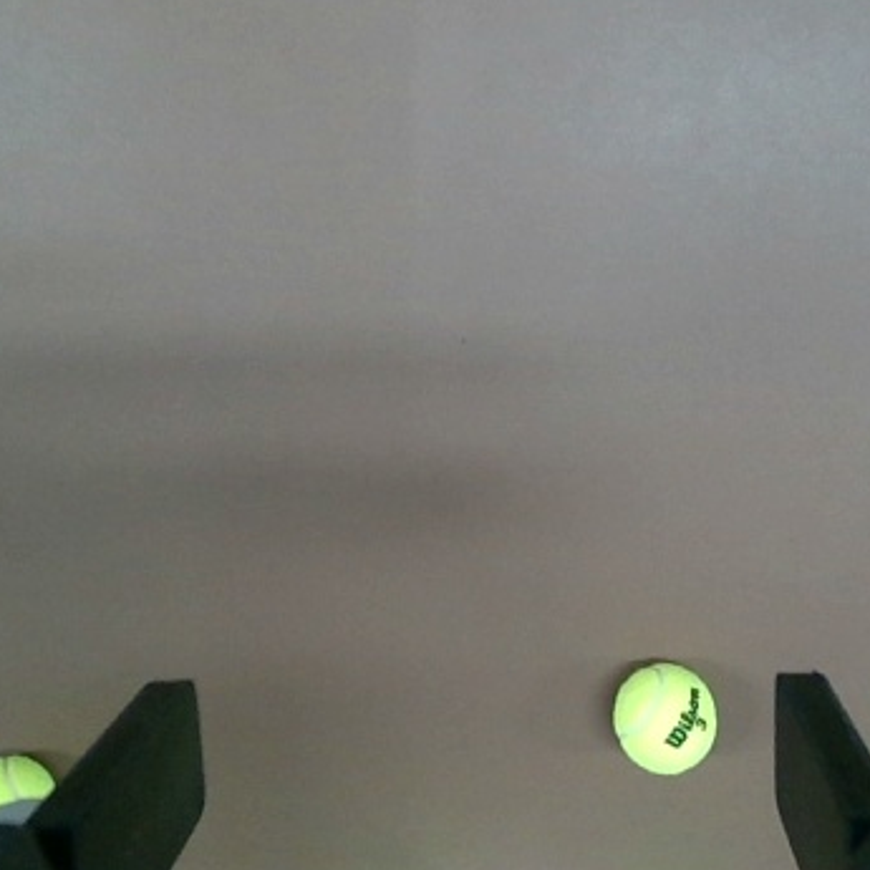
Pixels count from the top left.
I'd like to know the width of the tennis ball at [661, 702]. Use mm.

approximately 65 mm

